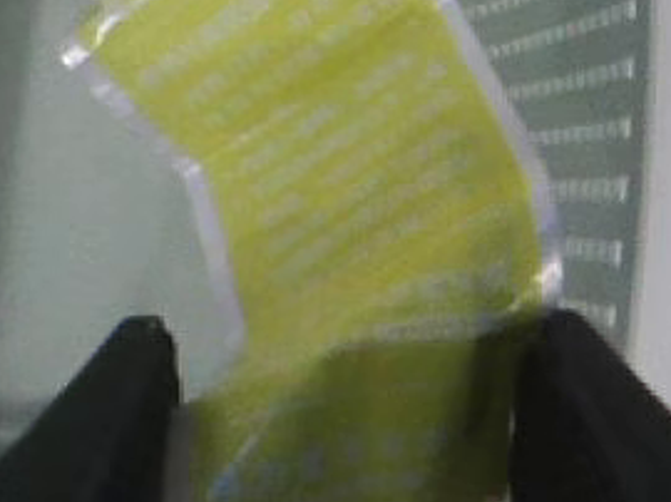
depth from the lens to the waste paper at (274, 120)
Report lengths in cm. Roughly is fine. about 12 cm
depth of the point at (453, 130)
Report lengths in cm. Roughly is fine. about 12 cm
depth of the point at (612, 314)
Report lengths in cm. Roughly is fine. about 22 cm
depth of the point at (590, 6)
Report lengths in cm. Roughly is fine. about 23 cm
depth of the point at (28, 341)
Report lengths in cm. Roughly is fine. about 28 cm
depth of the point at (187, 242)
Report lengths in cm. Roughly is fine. about 29 cm
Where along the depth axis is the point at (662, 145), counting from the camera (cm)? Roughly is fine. about 31 cm
